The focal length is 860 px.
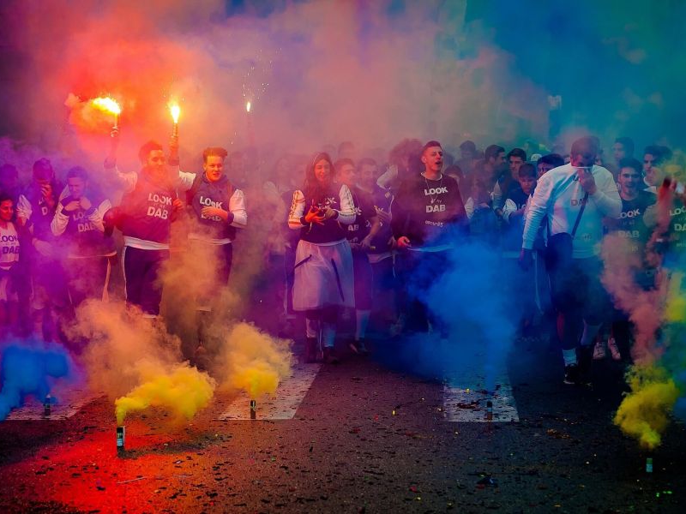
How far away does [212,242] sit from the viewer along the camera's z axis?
8068 millimetres

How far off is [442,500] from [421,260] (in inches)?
176

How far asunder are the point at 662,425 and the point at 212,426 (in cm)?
277

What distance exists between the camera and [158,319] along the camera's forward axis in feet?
24.9

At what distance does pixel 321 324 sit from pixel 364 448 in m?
2.84

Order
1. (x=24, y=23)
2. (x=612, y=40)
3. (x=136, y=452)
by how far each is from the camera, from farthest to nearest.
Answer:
(x=24, y=23)
(x=612, y=40)
(x=136, y=452)

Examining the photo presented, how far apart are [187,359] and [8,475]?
319cm

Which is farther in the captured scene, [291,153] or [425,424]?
[291,153]

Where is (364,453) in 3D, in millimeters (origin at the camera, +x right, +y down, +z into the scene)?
(126, 1140, 5004)

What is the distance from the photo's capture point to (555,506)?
412 centimetres

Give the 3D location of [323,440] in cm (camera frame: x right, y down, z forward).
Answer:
(-12, 113, 528)

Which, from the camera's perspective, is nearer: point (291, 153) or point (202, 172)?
point (202, 172)

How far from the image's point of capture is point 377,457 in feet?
16.1

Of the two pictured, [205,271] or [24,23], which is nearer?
[205,271]

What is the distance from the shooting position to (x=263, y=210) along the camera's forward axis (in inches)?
377

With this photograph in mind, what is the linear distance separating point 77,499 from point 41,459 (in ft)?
2.61

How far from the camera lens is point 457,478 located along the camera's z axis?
455 cm

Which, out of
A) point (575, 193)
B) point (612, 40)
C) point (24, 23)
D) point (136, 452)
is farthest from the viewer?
point (24, 23)

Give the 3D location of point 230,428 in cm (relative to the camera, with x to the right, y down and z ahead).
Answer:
(-73, 111, 554)

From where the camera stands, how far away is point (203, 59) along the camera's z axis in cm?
1144

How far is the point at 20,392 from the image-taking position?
6268 mm

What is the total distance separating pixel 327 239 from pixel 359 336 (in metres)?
1.11

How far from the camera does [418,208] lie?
8.39 metres
